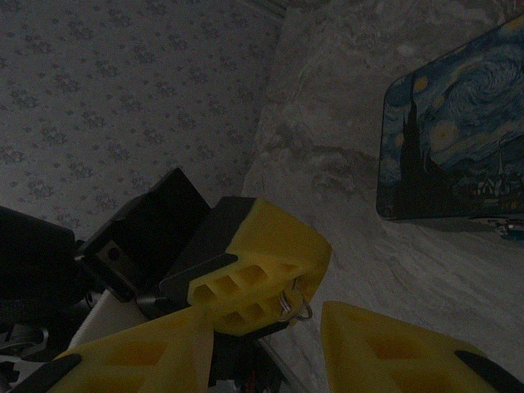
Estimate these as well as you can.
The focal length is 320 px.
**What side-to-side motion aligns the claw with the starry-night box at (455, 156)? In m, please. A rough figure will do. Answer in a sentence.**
Relative to the jaws, the side-to-side position of the starry-night box at (455, 156) is 0.13 meters to the right.

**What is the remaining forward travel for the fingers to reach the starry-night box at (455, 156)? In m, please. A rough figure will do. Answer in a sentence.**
The fingertips would come level with the starry-night box at (455, 156) after a forward move of 0.14 meters.

